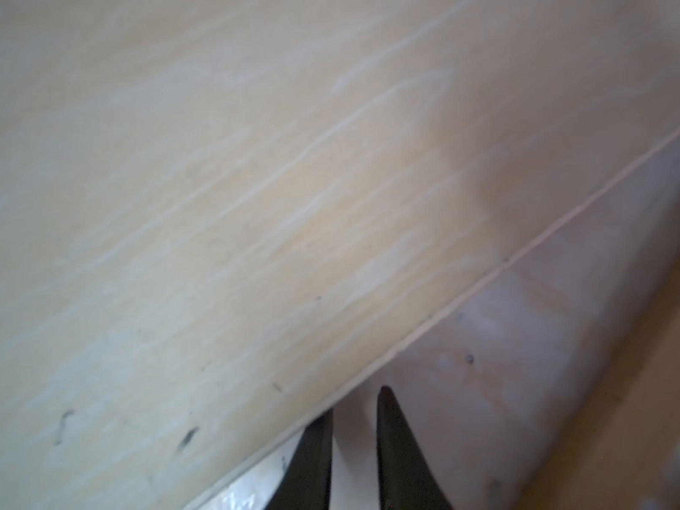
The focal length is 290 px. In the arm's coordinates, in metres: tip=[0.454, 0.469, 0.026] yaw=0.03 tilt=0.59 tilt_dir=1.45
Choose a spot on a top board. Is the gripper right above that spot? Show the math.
Top board: pixel (233, 186)
Where the gripper would land: (347, 406)
Gap right in the image ≈ -0.035 m
Gap up in the image ≈ 0.065 m
Image right, in the arm's axes = (cos(yaw), sin(yaw)) = (cos(0.03), sin(0.03)) = (1.000, 0.030)
Image up, in the arm's axes = (-sin(yaw), cos(yaw)) = (-0.030, 1.000)
Move = gap right · image right + gap up · image up = -0.035 · (1.000, 0.030) + 0.065 · (-0.030, 1.000) = (-0.037, 0.064) m
Goal = tip + move = (0.454, 0.469) + (-0.037, 0.064) = (0.417, 0.533) m
Distance to move = √((-0.037)² + 0.064²) = 0.074 m
Lined up (within 0.02 m)? 0.074 ≥ 0.02, so no
